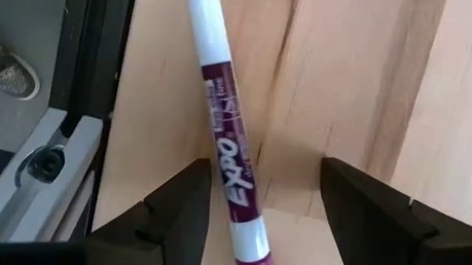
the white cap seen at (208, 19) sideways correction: left by 19 millimeters
